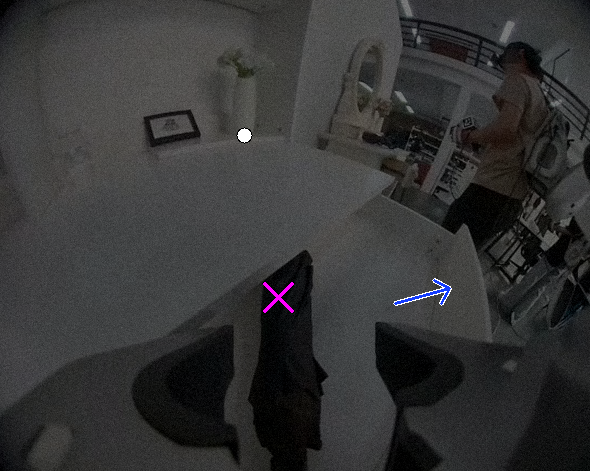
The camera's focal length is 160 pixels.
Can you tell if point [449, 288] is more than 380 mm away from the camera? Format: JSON {"answer": false}
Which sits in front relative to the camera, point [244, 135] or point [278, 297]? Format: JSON {"answer": "point [278, 297]"}
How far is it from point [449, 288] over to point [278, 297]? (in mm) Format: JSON {"answer_mm": 304}
